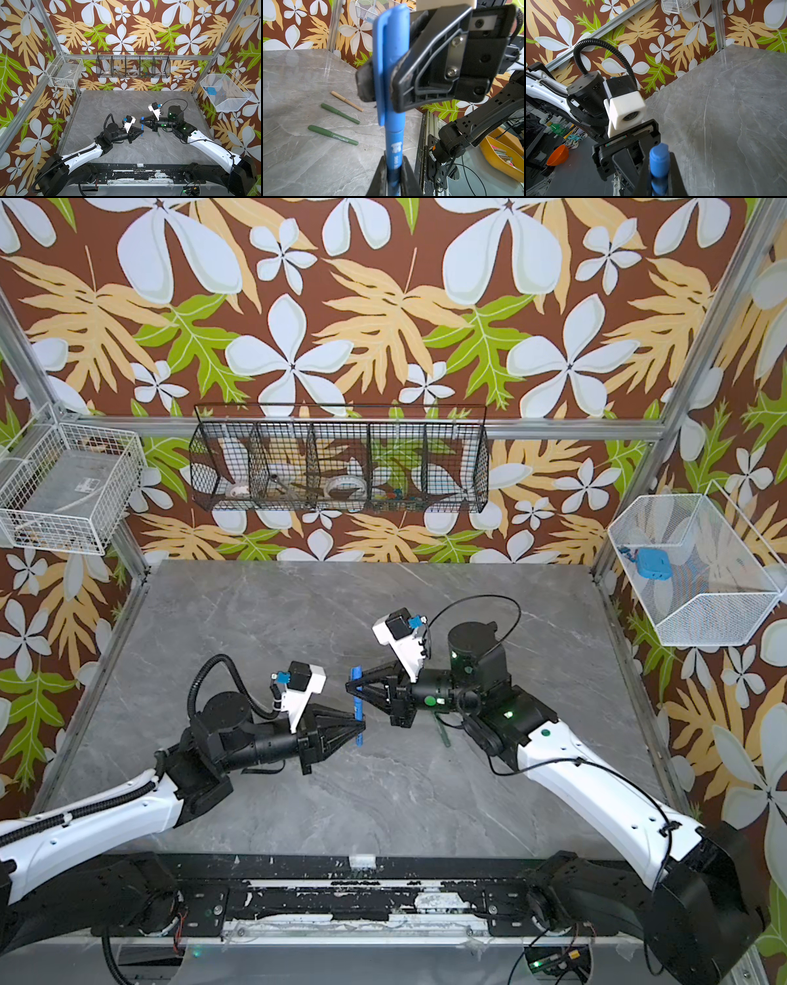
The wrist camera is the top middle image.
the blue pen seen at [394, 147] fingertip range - 33 millimetres.
